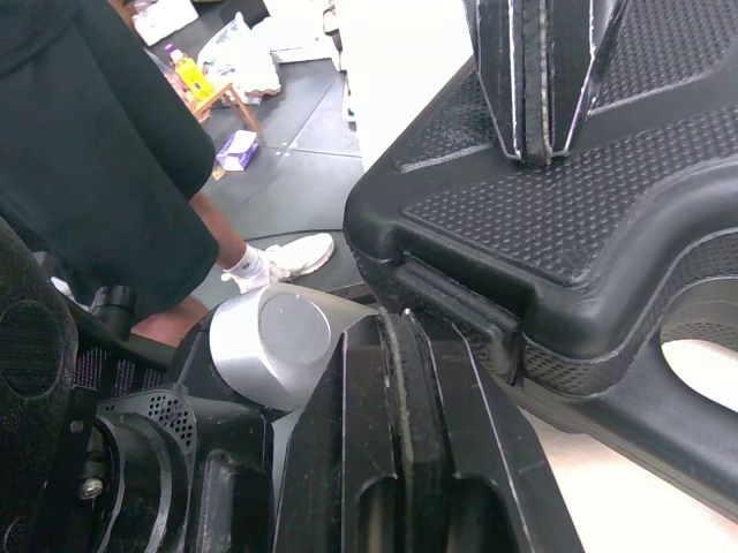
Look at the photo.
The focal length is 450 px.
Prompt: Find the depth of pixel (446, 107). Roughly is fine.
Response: ~0.11 m.

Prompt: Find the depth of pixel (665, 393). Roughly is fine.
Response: ~0.08 m.

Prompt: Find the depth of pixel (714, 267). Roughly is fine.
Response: ~0.08 m.

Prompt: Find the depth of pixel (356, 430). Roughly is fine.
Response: ~0.06 m.

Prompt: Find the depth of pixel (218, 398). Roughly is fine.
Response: ~0.30 m.

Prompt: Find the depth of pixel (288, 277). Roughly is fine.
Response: ~1.08 m.

